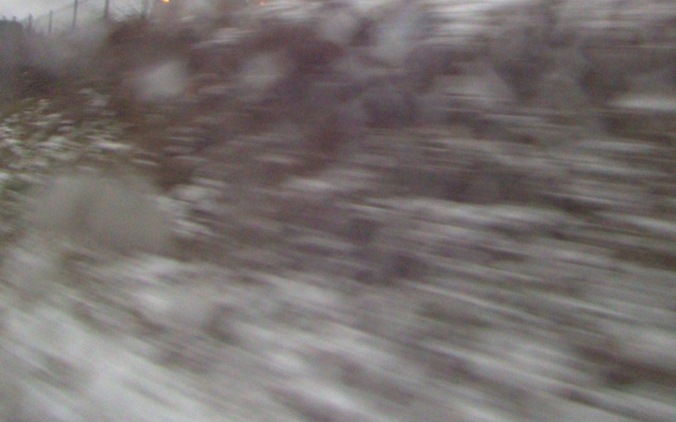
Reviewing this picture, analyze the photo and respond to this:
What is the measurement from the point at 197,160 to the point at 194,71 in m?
1.71

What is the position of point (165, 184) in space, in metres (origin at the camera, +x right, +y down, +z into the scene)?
(-1.45, -0.22, 5.30)

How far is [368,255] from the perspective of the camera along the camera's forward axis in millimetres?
3792

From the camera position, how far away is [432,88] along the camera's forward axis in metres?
4.52

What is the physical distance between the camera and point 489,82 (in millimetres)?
4493

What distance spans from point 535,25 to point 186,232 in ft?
9.48

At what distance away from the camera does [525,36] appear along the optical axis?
177 inches

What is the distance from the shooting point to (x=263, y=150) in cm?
496

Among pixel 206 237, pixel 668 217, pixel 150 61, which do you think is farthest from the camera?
pixel 150 61

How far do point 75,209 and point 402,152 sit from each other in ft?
9.88

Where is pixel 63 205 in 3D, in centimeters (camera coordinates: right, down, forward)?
(-248, -6, 570)

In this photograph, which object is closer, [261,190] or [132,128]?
[261,190]

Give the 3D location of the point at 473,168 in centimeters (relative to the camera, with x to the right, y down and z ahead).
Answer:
(84, -26, 393)

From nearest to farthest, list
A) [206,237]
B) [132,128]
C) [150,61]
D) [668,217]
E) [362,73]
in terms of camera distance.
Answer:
1. [668,217]
2. [206,237]
3. [362,73]
4. [132,128]
5. [150,61]

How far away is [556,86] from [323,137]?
5.57 ft

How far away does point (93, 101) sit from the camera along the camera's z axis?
7.80 m

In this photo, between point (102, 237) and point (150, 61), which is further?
point (150, 61)

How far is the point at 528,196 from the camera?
144 inches

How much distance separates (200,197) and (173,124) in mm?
1366

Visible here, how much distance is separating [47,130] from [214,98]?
3.03 meters

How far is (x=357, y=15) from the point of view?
5778 mm

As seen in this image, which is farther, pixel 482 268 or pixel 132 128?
pixel 132 128

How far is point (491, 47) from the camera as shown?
15.1 feet
